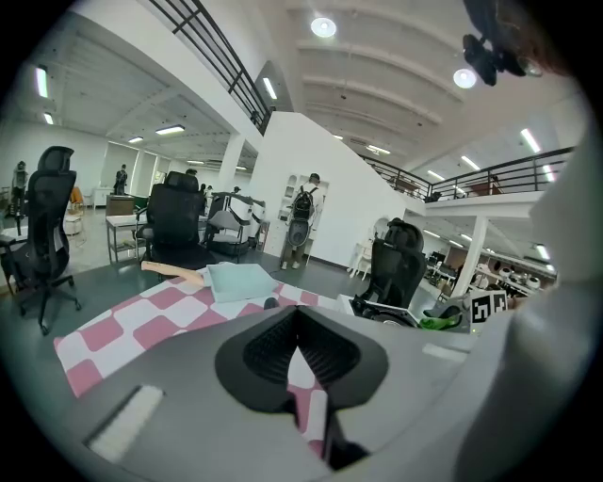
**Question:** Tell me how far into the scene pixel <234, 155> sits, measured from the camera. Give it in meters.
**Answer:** It's about 2.568 m away.

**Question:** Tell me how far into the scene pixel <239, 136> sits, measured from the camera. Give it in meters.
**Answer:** It's about 2.515 m away.

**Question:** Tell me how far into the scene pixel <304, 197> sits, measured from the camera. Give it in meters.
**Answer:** It's about 2.376 m away.

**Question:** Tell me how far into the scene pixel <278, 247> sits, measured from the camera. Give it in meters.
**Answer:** It's about 3.006 m away.

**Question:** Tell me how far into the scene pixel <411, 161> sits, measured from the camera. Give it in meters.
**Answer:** It's about 5.087 m away.

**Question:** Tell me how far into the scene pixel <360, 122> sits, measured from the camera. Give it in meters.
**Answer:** It's about 4.968 m away.

